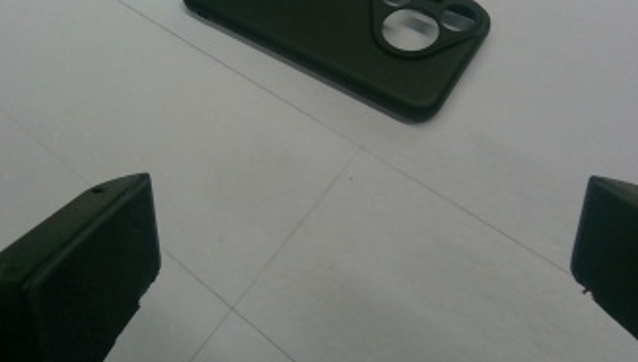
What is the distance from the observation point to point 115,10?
0.257 meters

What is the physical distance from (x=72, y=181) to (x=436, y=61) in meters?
0.190

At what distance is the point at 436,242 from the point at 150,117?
0.156 meters

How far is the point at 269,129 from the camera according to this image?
0.212 m

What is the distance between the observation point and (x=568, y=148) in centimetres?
19.3

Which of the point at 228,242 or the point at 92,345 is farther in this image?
the point at 228,242

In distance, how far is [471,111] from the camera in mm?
205

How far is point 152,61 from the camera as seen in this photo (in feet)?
0.779

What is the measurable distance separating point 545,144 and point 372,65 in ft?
0.296

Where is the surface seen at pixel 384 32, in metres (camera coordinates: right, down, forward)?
(0.036, -0.082, 0.231)

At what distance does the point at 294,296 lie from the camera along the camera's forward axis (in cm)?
17.8

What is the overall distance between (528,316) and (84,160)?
0.711ft

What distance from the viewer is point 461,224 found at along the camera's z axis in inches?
7.22

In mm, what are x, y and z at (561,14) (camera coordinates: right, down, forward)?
(132, -91, 225)

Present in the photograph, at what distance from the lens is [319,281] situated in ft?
0.590

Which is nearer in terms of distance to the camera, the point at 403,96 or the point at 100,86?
the point at 403,96

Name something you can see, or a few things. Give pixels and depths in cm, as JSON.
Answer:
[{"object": "black phone case", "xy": [341, 22], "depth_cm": 22.3}, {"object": "white worktop", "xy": [498, 255], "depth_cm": 17.7}]

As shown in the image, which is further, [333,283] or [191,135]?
[191,135]
